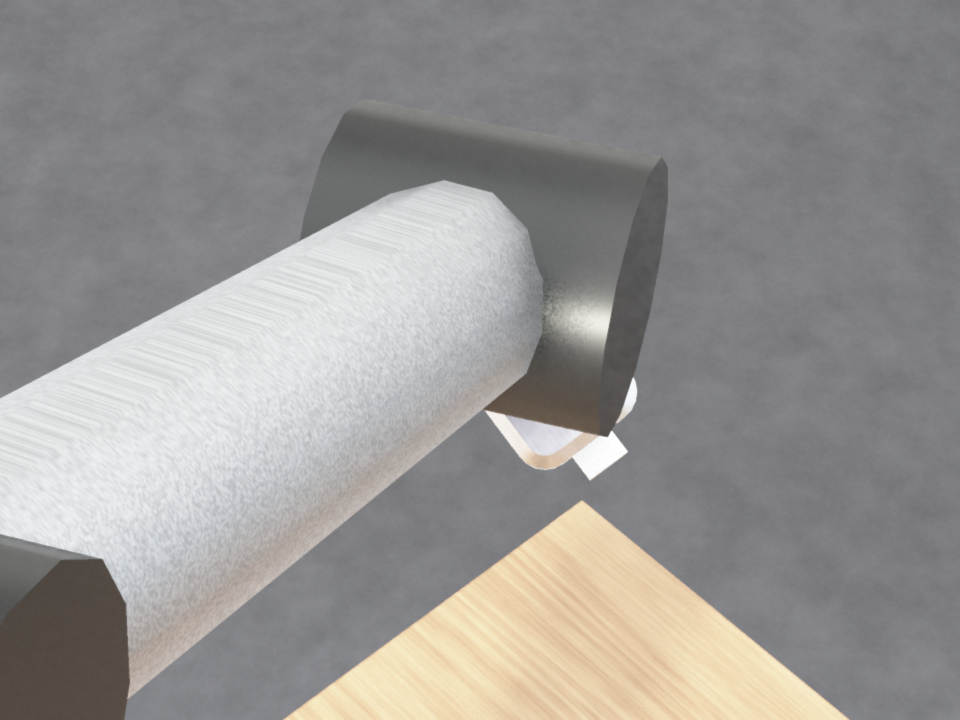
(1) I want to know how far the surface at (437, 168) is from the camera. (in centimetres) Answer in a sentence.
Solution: The surface at (437, 168) sits 57.7 cm from the camera.
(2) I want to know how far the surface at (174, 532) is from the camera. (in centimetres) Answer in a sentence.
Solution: The surface at (174, 532) sits 39.3 cm from the camera.
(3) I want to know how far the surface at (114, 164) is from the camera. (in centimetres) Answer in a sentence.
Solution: The surface at (114, 164) sits 270.7 cm from the camera.
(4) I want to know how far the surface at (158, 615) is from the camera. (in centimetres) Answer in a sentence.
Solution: The surface at (158, 615) sits 38.8 cm from the camera.
